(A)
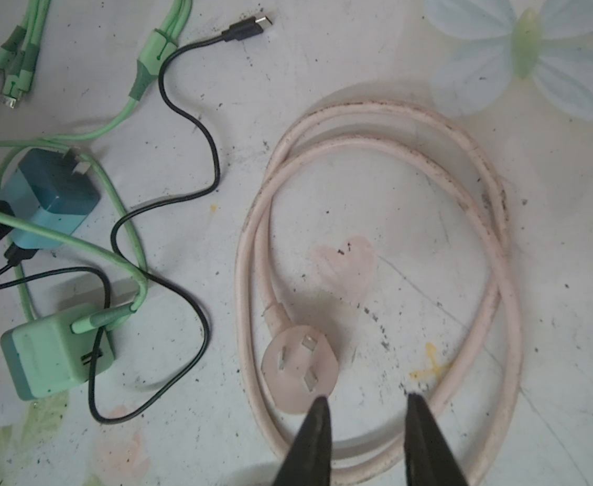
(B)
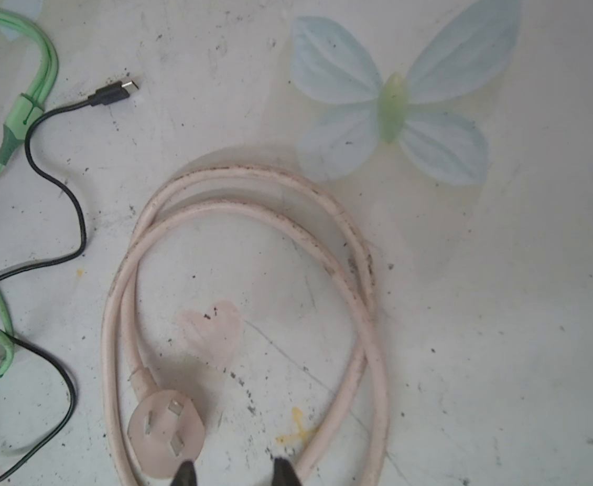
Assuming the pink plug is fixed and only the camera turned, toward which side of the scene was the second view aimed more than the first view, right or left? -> right
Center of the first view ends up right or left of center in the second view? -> left
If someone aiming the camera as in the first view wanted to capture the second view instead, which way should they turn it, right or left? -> right
